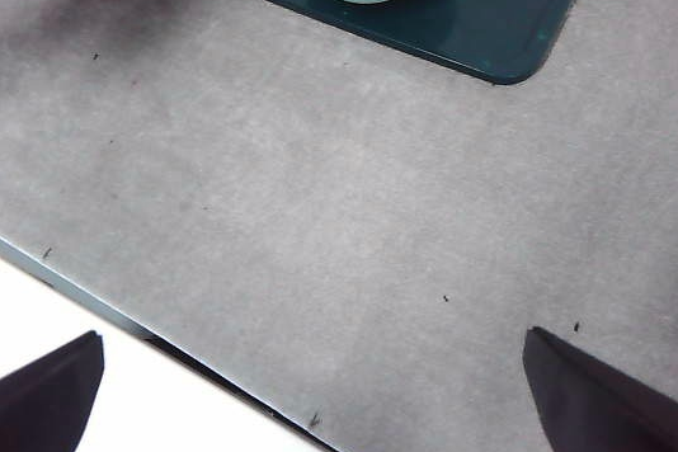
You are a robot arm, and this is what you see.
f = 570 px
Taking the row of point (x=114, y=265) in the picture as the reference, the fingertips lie below it.
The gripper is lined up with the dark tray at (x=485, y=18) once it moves 4.7 inches right and 2.0 inches up.
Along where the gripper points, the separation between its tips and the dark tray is 12.4 inches.
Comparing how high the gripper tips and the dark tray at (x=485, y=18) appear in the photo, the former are lower.
